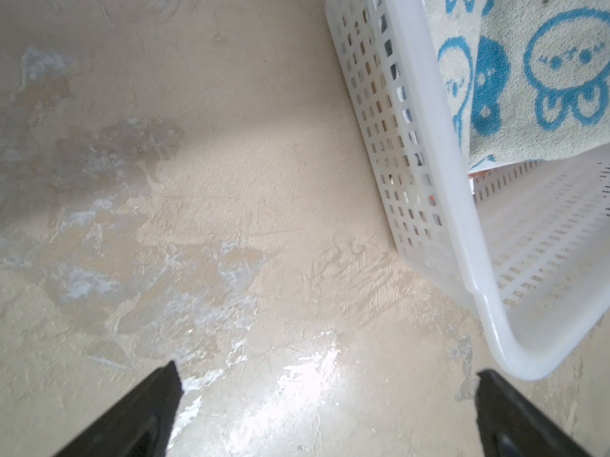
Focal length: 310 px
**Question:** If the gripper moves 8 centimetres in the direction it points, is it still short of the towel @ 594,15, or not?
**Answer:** yep

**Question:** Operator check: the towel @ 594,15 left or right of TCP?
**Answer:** right

